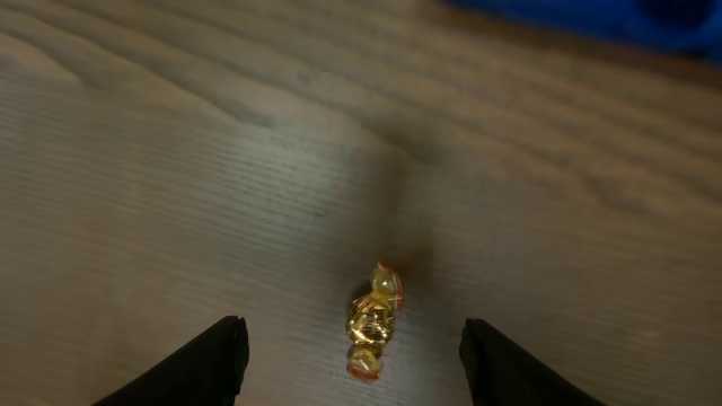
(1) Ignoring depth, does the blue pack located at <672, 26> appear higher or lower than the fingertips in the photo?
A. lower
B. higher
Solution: B
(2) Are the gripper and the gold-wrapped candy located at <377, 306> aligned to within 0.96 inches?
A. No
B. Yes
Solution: A
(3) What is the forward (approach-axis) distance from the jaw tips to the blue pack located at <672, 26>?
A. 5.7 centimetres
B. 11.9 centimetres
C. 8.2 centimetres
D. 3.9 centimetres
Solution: C
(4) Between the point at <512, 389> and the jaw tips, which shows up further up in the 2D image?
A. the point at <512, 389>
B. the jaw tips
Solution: B
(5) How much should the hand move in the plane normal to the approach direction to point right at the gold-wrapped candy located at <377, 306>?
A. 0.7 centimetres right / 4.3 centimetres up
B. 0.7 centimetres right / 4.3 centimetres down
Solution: B
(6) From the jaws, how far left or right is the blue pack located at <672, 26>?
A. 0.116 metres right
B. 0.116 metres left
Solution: A
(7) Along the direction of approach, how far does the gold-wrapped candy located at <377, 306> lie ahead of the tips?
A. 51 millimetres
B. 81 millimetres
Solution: A
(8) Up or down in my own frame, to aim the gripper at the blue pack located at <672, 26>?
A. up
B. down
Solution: A
